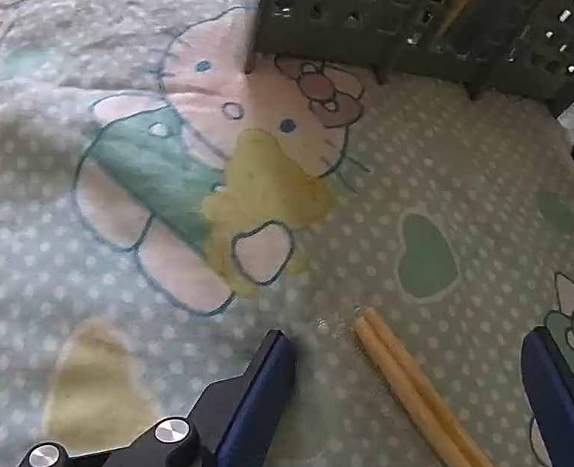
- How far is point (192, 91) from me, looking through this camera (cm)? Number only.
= 15.8
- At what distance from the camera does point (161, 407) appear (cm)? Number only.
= 10.8
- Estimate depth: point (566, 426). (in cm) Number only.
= 7.3
